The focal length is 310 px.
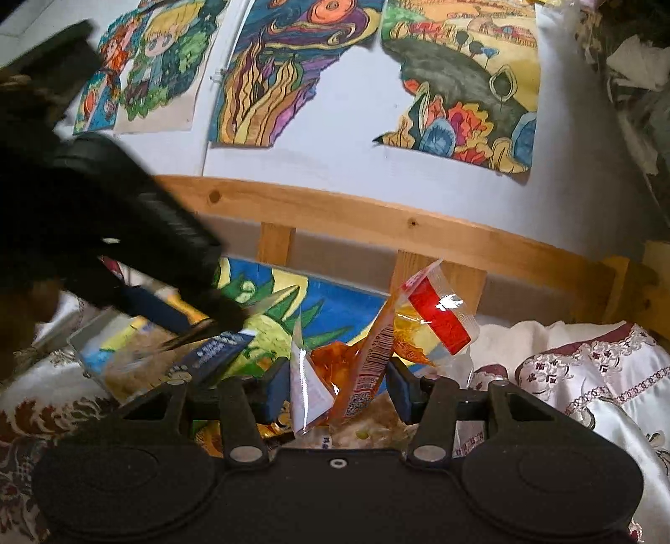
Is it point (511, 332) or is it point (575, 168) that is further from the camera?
point (575, 168)

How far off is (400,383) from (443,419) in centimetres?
3.6

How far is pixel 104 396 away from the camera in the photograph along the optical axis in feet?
0.727

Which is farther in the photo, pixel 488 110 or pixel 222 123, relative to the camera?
pixel 222 123

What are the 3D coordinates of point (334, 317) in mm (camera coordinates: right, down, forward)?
(-5, 33, 354)

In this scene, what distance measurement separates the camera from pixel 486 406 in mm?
79

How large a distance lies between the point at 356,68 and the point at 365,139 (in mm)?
125

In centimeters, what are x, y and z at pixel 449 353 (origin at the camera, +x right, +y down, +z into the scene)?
(5.3, 3.1, 14.0)

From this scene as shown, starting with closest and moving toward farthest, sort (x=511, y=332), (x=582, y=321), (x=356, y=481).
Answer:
1. (x=356, y=481)
2. (x=511, y=332)
3. (x=582, y=321)

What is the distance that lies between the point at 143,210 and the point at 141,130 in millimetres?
625

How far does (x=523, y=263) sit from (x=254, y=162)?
0.427 m

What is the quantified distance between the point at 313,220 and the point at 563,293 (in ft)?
1.164

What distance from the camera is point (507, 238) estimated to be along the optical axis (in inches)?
13.60

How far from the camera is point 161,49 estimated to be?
449 millimetres

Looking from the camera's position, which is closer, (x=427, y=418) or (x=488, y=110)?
(x=427, y=418)

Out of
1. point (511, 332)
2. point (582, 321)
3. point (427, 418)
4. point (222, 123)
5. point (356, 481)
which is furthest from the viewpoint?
point (222, 123)

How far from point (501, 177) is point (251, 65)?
45.2 cm

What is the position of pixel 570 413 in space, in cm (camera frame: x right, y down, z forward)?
(16.3, 8.8, 16.3)

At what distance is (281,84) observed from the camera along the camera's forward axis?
0.427 meters

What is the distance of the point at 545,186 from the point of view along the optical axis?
0.374 metres

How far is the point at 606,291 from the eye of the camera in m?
0.322

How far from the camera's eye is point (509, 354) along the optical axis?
27.1cm

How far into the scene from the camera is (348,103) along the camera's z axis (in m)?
0.416
